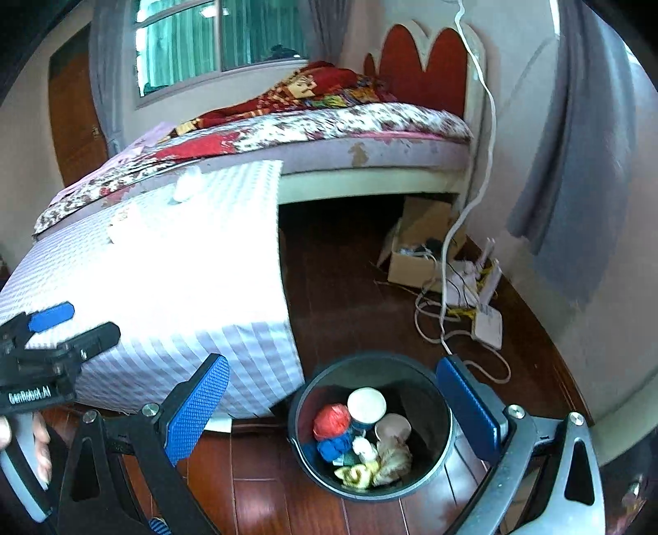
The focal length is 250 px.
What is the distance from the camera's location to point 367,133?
673mm

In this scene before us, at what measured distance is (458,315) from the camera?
2.360 feet

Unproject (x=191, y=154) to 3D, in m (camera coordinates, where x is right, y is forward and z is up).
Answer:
(-0.421, 0.597, 0.387)

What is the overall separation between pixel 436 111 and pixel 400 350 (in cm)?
80.6

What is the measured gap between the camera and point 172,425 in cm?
6.0

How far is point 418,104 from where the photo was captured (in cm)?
93.8

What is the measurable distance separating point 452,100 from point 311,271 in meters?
0.89

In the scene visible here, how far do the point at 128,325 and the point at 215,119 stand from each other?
1482 millimetres

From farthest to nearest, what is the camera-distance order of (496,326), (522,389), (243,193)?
1. (496,326)
2. (522,389)
3. (243,193)

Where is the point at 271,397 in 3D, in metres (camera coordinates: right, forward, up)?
(-0.088, 0.338, -0.168)

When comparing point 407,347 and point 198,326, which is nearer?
point 198,326

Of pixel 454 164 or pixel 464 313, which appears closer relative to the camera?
pixel 464 313

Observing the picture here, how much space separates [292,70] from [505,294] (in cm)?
213.7

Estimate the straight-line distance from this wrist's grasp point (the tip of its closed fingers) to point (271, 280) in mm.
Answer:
153

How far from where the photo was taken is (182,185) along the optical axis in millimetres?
416

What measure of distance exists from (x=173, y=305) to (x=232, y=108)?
1704 millimetres

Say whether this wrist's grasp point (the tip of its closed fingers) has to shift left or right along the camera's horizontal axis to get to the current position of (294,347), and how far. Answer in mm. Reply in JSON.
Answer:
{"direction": "left", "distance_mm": 40}

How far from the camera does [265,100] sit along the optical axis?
4.344 ft

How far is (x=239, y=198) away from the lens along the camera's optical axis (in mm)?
398

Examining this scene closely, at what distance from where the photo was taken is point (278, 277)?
0.885 ft

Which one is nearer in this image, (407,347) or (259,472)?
(259,472)

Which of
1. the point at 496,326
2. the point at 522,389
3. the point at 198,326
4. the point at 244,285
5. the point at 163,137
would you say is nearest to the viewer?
the point at 198,326

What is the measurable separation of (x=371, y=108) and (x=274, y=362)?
2.623 ft

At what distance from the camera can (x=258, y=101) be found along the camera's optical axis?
1318 mm

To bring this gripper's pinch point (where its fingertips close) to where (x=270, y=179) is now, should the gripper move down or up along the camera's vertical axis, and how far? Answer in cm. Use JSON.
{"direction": "up", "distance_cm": 26.8}

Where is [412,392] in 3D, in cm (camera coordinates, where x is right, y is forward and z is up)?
(14.3, 40.2, -19.2)

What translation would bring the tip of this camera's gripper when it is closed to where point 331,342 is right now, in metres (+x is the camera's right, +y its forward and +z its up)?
(-0.002, 0.575, -0.130)
